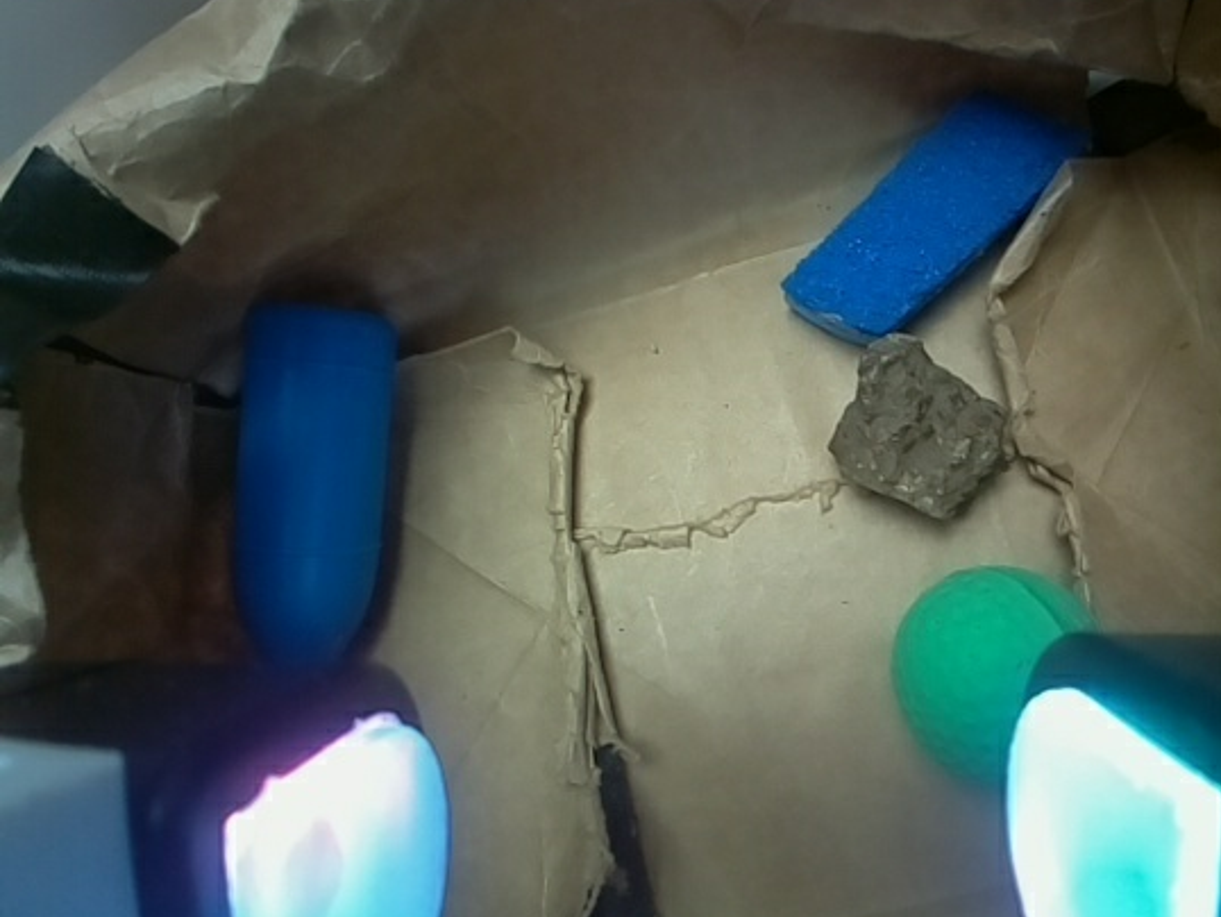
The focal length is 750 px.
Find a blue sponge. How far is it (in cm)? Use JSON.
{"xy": [970, 178], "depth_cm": 16.4}
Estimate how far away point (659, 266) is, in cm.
19.0
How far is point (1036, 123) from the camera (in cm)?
16.5
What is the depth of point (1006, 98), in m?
0.169
